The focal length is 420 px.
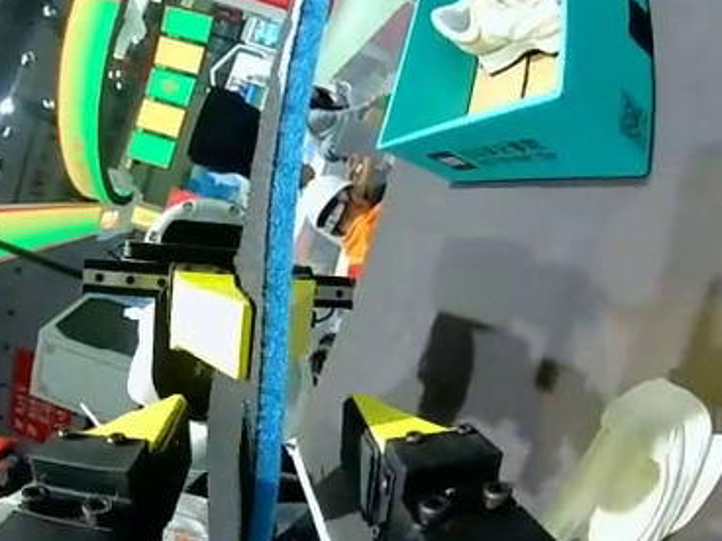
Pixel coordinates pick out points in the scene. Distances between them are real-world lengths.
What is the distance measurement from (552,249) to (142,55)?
8275 millimetres

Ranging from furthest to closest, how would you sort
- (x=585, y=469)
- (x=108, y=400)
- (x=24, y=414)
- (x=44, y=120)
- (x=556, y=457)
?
(x=44, y=120)
(x=24, y=414)
(x=108, y=400)
(x=556, y=457)
(x=585, y=469)

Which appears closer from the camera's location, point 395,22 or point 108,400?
point 395,22

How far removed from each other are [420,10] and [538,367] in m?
0.558

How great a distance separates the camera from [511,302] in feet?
1.506

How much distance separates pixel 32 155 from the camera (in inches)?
226.05

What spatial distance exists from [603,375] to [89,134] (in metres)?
8.005

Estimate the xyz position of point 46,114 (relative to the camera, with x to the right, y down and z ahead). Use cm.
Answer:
(-566.9, -291.7, 564.3)

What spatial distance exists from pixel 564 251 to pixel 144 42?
27.491 feet

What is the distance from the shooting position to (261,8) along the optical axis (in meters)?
6.218

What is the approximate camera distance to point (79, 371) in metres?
4.272

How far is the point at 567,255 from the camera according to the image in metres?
0.395

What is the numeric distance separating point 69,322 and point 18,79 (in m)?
4.382

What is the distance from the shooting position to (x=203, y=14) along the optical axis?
626.0 cm

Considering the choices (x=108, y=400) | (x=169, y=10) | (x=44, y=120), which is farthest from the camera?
(x=169, y=10)

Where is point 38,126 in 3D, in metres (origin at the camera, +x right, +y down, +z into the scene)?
(-5.798, -2.681, 5.595)

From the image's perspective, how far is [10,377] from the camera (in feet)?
17.430

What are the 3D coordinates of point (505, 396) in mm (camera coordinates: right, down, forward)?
(161, 135, 417)

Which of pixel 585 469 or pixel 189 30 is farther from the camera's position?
pixel 189 30

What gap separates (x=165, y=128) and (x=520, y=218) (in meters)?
7.750

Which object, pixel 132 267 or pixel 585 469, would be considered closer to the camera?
pixel 132 267

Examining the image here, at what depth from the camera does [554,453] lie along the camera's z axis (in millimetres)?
329

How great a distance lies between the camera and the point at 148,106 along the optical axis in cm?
655.6
